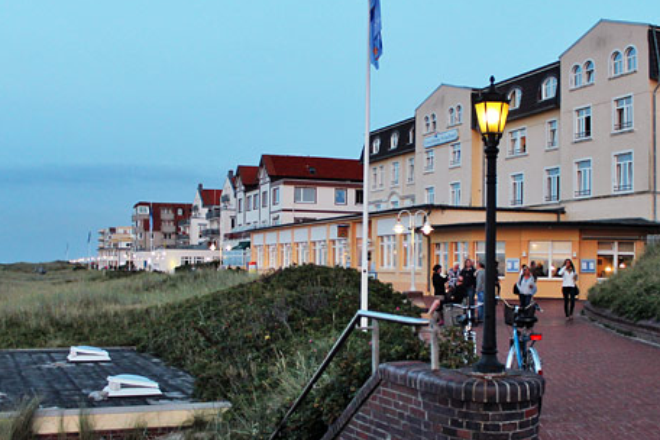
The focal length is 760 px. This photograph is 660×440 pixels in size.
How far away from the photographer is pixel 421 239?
3813 centimetres

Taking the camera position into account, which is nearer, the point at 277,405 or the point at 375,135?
the point at 277,405

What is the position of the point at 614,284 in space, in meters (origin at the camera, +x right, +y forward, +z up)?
(8.35, 21.77, -1.88)

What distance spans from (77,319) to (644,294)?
61.8 ft

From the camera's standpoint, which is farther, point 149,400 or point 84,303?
point 84,303

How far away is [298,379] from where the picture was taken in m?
10.2

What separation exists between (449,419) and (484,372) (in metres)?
0.47

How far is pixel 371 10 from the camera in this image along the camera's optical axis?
14980 millimetres

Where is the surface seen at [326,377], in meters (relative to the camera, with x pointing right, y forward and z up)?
(-0.04, 9.22, -1.92)

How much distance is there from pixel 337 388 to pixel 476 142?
42.4 meters

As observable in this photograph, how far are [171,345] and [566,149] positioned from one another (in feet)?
92.2

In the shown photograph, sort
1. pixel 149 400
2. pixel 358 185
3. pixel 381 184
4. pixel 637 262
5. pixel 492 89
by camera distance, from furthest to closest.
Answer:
pixel 358 185 → pixel 381 184 → pixel 637 262 → pixel 149 400 → pixel 492 89

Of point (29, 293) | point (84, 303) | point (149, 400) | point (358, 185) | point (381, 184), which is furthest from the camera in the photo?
point (358, 185)

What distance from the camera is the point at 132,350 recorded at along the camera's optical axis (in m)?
21.8

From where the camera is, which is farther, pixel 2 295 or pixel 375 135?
pixel 375 135

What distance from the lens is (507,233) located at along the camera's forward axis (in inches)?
1346

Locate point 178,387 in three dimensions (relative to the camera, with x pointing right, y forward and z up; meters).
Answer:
(-3.08, 15.55, -3.42)

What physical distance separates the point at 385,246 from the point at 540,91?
42.7 ft

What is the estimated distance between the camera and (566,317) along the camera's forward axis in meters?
22.0

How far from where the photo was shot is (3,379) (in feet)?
51.4

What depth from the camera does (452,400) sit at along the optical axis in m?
5.61

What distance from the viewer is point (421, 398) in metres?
5.98

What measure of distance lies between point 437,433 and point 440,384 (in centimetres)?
40
